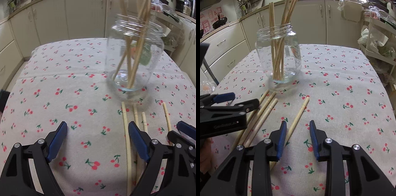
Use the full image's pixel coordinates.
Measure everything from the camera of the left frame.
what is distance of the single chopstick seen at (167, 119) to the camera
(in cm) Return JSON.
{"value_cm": 13.0}
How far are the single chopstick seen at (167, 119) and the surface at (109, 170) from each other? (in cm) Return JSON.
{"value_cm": 12.9}
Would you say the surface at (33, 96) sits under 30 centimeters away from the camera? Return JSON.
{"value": true}
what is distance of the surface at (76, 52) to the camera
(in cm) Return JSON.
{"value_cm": 23.2}
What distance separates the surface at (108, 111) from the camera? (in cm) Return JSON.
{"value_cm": 13.9}
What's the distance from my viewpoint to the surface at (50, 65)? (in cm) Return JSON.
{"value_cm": 19.7}
